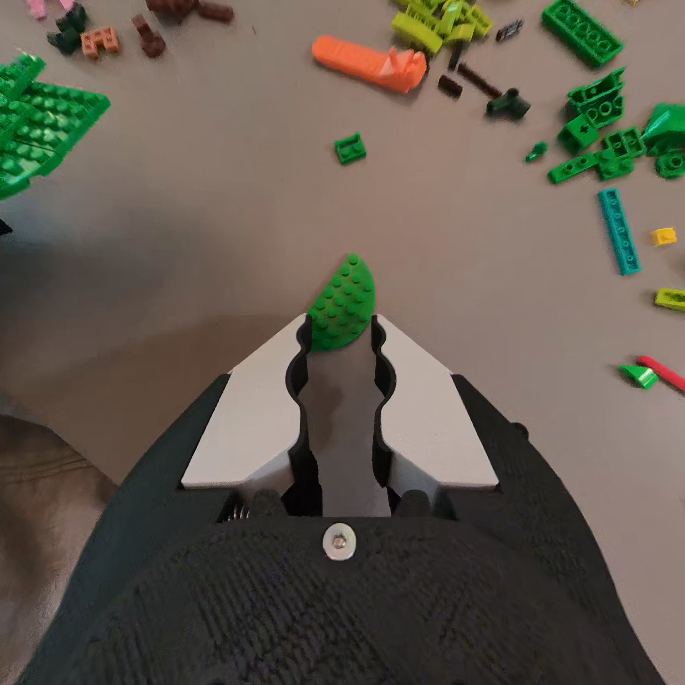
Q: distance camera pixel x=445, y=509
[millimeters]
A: 63 mm
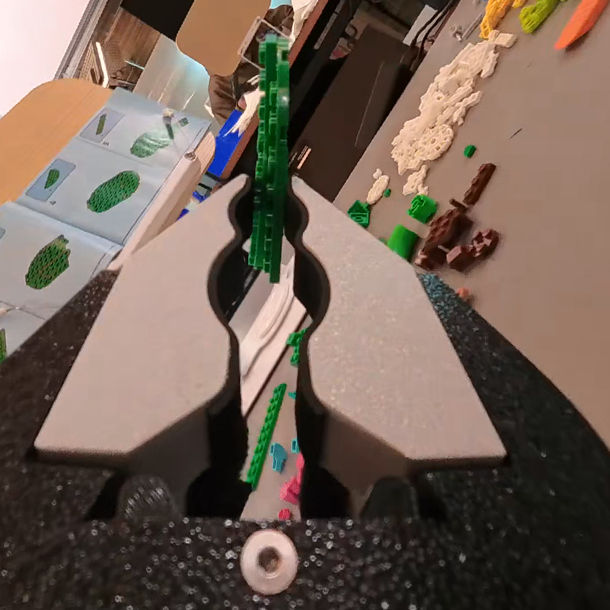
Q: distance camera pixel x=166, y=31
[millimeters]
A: 1489 mm
